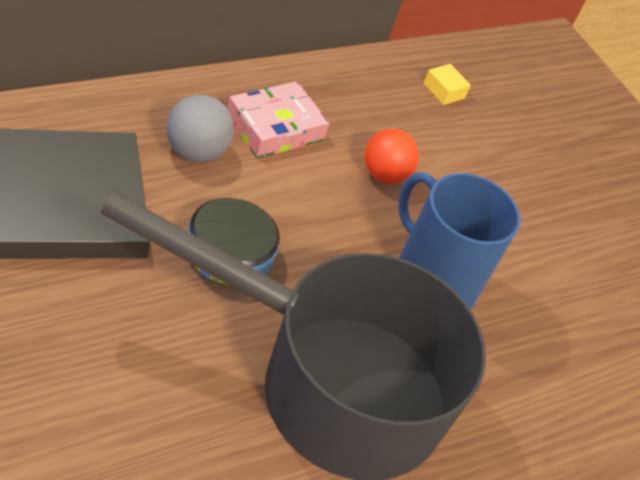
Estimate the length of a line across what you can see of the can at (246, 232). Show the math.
Actual size ≈ 8.2 cm
Edge pixels: (200, 206), (277, 249)
Size in pixels = √((277 − 200)² + (249 − 206)²) = 88 px
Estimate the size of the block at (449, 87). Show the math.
Actual size ≈ 4.8 cm
Edge pixels: (432, 69), (460, 98)
Size in pixels = √((460 − 432)² + (98 − 69)²) = 40 px
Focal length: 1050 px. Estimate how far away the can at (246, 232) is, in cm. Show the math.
Distance from the camera = focal length × actual size / size in pixels = 1050 × 8.2 / 88 = 97.8 cm
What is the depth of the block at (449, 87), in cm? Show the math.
Distance from the camera = focal length × actual size / size in pixels = 1050 × 4.8 / 40 = 126.0 cm
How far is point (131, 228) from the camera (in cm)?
84.1
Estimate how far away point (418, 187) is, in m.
1.12
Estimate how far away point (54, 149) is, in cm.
98.9
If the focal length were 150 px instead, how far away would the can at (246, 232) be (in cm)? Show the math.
Distance from the camera = focal length × actual size / size in pixels = 150 × 8.2 / 88 = 14.0 cm
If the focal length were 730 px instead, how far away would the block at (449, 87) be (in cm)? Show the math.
Distance from the camera = focal length × actual size / size in pixels = 730 × 4.8 / 40 = 87.6 cm
